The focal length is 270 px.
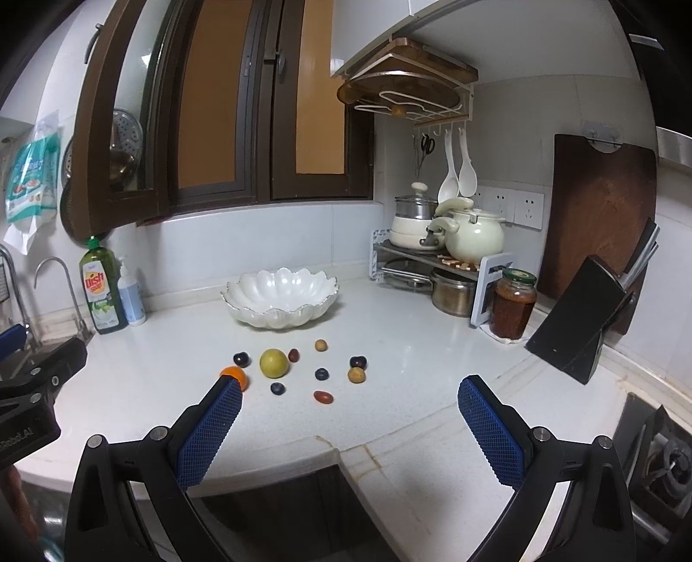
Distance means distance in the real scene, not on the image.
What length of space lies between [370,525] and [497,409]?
26.3cm

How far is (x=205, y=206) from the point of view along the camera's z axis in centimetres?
71.4

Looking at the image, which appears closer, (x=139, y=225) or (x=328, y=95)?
(x=139, y=225)

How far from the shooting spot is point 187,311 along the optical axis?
0.64 metres

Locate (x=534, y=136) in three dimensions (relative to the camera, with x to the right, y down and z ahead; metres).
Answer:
(0.458, -0.398, 0.452)

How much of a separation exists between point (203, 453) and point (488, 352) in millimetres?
535

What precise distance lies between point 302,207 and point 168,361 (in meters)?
0.55

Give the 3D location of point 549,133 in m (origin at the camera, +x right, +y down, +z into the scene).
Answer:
(0.478, -0.393, 0.413)

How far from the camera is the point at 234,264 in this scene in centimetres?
71.6

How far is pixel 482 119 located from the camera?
0.57 metres

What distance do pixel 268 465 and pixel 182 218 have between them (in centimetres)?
64.5

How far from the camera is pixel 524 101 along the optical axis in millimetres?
432

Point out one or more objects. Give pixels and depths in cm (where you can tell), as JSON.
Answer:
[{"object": "countertop", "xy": [411, 346], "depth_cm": 51.5}, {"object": "pot rack", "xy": [433, 263], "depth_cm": 62.9}, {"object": "scalloped bowl", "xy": [280, 298], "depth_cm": 71.0}, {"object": "fruits", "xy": [293, 356], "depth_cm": 46.2}, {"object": "soap bottles", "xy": [110, 293]}]

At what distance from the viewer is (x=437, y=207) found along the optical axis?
642 millimetres

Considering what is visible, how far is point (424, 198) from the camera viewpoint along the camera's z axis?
2.230 ft

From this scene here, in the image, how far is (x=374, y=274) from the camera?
86.0 centimetres

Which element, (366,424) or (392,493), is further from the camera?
(366,424)

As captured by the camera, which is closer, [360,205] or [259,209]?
[259,209]
